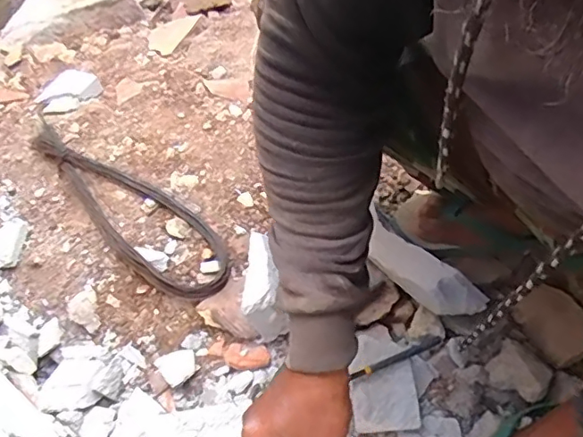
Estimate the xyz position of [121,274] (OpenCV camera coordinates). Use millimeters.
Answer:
(-248, 82, 784)

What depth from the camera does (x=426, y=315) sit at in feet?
2.251

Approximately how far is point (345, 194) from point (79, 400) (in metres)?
0.498

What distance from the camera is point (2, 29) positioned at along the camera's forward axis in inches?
44.95

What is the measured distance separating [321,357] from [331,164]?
154 millimetres

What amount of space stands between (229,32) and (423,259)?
648 mm

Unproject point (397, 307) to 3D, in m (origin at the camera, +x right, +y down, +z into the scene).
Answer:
(0.140, 0.118, 0.711)

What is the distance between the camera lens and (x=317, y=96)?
1.323ft

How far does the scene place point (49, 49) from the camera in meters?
1.080

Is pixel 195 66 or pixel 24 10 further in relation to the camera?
pixel 24 10

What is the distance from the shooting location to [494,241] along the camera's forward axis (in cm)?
74.6

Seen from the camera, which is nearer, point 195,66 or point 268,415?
point 268,415

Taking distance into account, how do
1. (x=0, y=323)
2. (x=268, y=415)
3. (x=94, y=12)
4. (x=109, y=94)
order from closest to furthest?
(x=268, y=415)
(x=0, y=323)
(x=109, y=94)
(x=94, y=12)

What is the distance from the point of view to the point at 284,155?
421 millimetres

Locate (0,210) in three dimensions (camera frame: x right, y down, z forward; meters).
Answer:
(-0.481, -0.013, 0.884)

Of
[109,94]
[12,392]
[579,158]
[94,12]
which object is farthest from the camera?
[94,12]

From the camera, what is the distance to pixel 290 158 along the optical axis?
1.383ft

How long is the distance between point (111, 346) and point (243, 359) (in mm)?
212

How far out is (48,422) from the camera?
0.690 metres

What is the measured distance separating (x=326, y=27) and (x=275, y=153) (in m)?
0.102

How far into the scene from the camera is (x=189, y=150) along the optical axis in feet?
2.880

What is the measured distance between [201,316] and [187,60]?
21.13 inches

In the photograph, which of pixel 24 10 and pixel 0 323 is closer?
pixel 0 323
